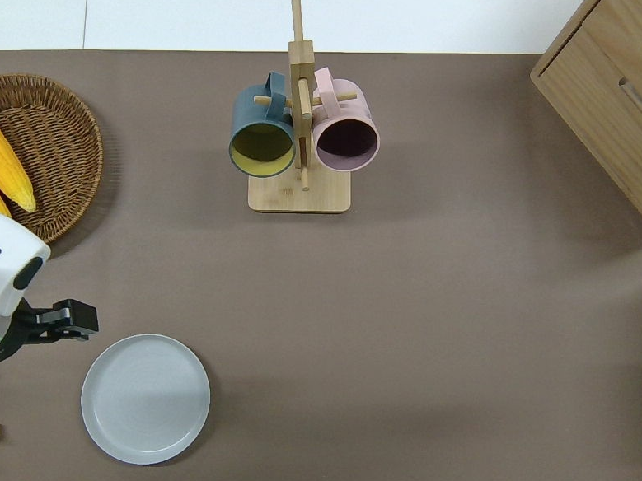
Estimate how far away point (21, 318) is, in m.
0.510
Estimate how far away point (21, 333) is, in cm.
51.3
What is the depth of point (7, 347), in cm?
50.2
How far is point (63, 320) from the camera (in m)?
0.545
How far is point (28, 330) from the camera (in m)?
0.524
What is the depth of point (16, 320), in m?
0.500
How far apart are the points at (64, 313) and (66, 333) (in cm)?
4.8
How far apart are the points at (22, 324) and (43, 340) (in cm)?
6.1
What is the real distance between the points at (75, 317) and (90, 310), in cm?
3.5
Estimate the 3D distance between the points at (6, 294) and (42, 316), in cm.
9.8
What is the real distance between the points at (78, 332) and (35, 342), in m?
0.047
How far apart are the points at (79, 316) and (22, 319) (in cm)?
6.4
